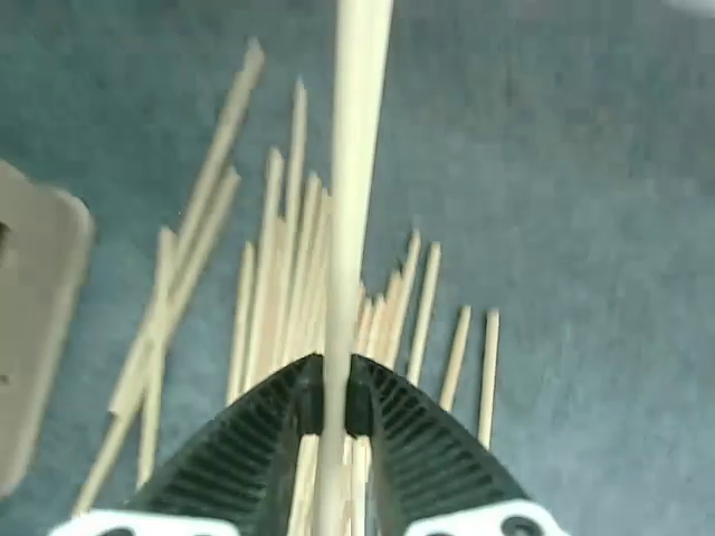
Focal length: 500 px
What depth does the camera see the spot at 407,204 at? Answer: ~27.2 cm
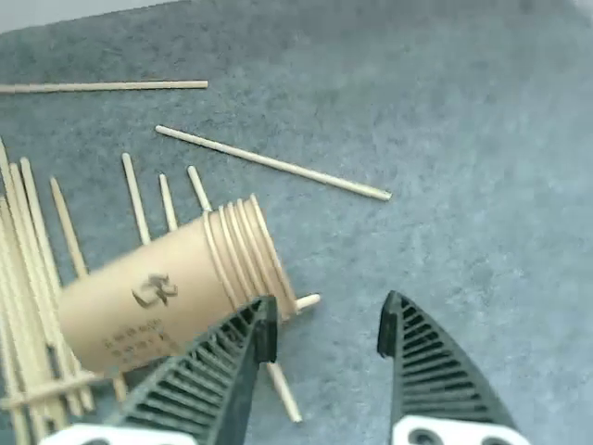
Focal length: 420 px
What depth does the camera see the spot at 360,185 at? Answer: ~30.7 cm
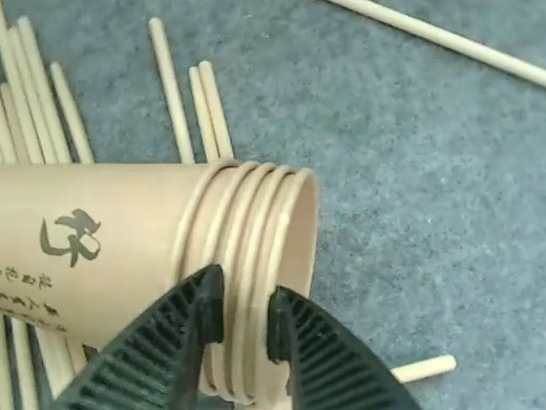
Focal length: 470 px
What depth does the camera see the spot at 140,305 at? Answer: ~15.4 cm
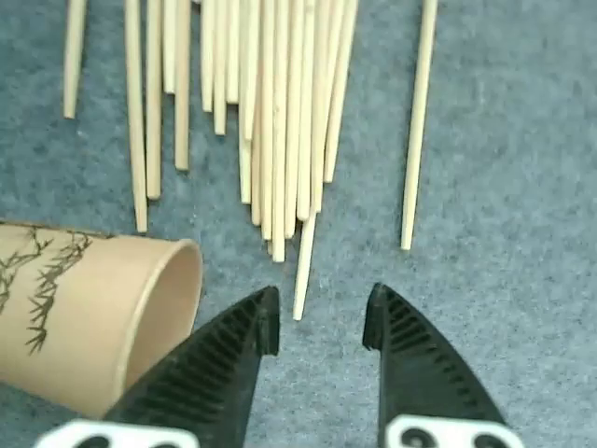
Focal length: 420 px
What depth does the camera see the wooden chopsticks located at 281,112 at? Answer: ~18.8 cm
